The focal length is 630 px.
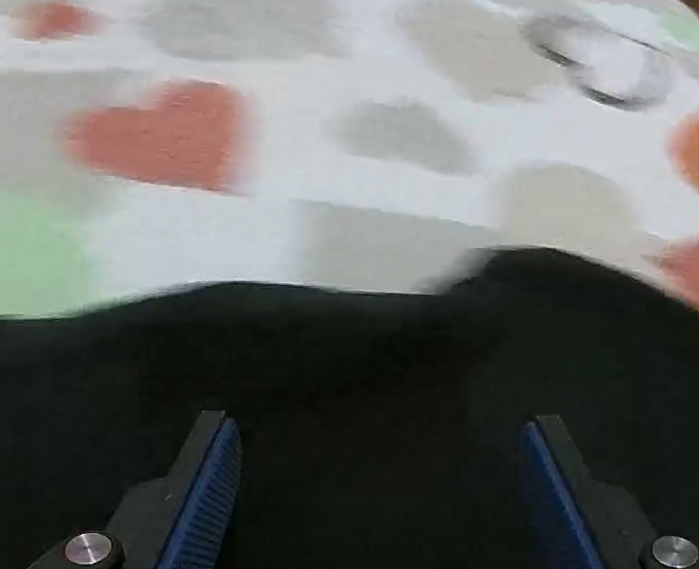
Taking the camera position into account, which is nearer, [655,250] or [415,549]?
[415,549]

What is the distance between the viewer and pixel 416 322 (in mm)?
216

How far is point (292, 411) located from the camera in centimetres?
19.0

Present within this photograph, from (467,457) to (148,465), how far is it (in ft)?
0.320

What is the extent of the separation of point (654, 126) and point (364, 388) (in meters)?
0.302

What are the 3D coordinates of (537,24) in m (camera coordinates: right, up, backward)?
(0.140, 0.196, -0.433)

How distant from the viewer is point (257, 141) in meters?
0.298

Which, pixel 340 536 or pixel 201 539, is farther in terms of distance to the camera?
pixel 340 536

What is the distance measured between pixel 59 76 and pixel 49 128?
0.146 feet

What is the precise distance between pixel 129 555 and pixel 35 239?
0.197 m

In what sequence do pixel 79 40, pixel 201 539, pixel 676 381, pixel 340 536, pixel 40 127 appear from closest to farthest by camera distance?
1. pixel 201 539
2. pixel 340 536
3. pixel 676 381
4. pixel 40 127
5. pixel 79 40

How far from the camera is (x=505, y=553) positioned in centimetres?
17.5

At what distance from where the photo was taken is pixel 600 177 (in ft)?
1.091

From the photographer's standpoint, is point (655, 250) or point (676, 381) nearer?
point (676, 381)

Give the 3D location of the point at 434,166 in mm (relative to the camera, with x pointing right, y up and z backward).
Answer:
(42, 59, -310)

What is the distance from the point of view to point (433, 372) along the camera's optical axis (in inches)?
8.24

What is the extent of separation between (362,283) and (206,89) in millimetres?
146

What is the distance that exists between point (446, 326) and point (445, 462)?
0.050 metres

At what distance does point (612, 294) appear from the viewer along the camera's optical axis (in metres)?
0.250

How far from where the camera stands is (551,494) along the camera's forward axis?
0.097m

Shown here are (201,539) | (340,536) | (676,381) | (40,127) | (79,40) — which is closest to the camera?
(201,539)

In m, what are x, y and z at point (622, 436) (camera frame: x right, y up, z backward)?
(0.099, -0.056, -0.211)

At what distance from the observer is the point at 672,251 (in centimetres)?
30.5
